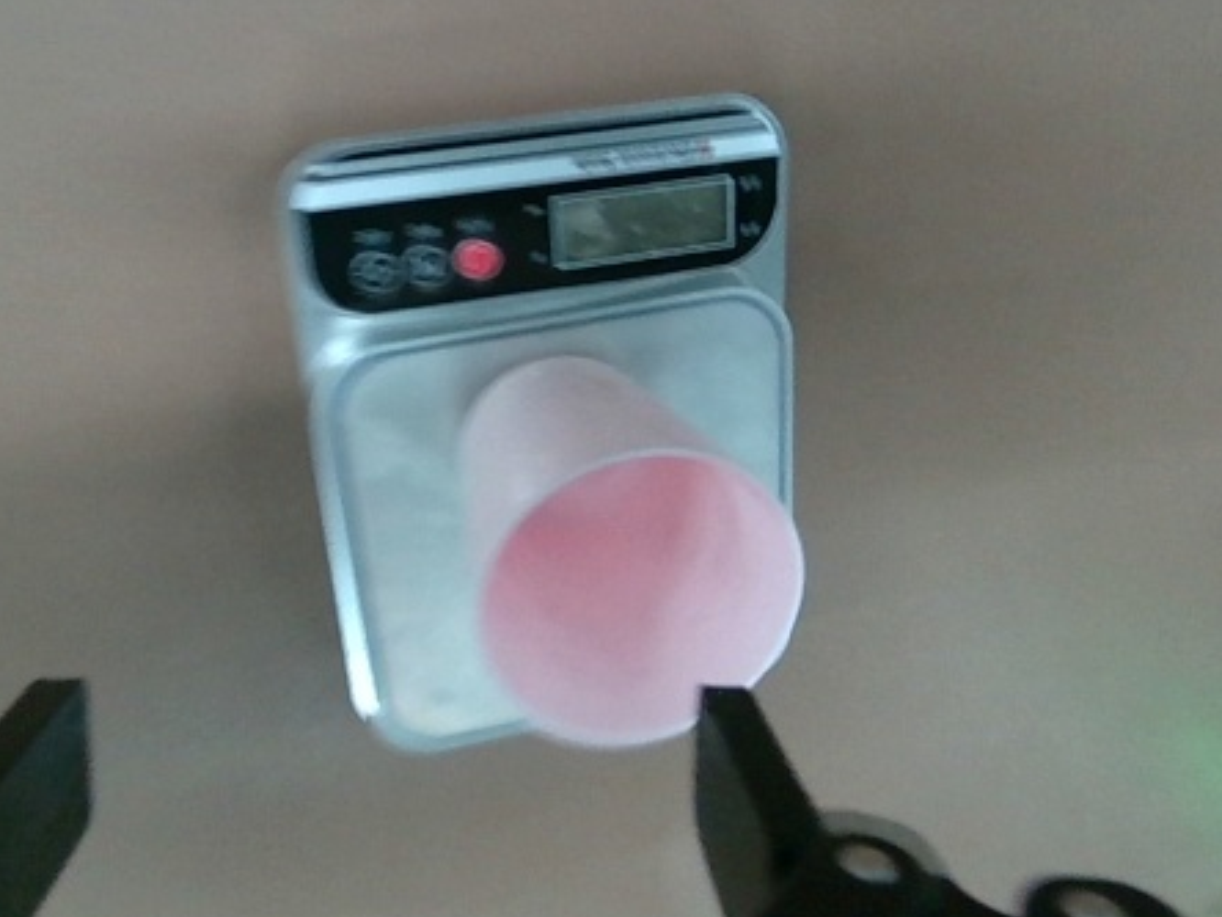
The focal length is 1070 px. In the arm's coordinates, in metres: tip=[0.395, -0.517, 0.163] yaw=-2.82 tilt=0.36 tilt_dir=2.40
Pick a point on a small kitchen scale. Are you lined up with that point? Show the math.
Small kitchen scale: at (615, 235)
Where the gripper would land: (330, 333)
Offset right in the image ≈ 0.080 m
Offset up in the image ≈ 0.024 m
Image right, in the arm's axes = (cos(yaw), sin(yaw)) = (cos(-2.82), sin(-2.82)) = (-0.949, -0.316)
Image up, in the arm's axes = (-sin(yaw), cos(yaw)) = (0.316, -0.949)
Move = offset right × image right + offset up × image up = 0.080 × (-0.949, -0.316) + 0.024 × (0.316, -0.949) = (-0.068, -0.048) m
Goal = tip + move = (0.395, -0.517) + (-0.068, -0.048) = (0.327, -0.565) m
Length of the move = √((-0.068)² + (-0.048)²) = 0.083 m
Lined up (within 0.02 m)? 0.083 ≥ 0.02, so no
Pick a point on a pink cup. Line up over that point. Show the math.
Pink cup: at (623, 626)
Where the gripper would land: (330, 333)
Offset right in the image ≈ 0.062 m
Offset up in the image ≈ -0.051 m
Image right, in the arm's axes = (cos(yaw), sin(yaw)) = (cos(-2.82), sin(-2.82)) = (-0.949, -0.316)
Image up, in the arm's axes = (-sin(yaw), cos(yaw)) = (0.316, -0.949)
Move = offset right × image right + offset up × image up = 0.062 × (-0.949, -0.316) + (-0.051) × (0.316, -0.949) = (-0.075, 0.029) m
Goal = tip + move = (0.395, -0.517) + (-0.075, 0.029) = (0.320, -0.488) m
Length of the move = √((-0.075)² + 0.029²) = 0.080 m
Lined up before moving (within 0.02 m)? 0.080 ≥ 0.02, so no
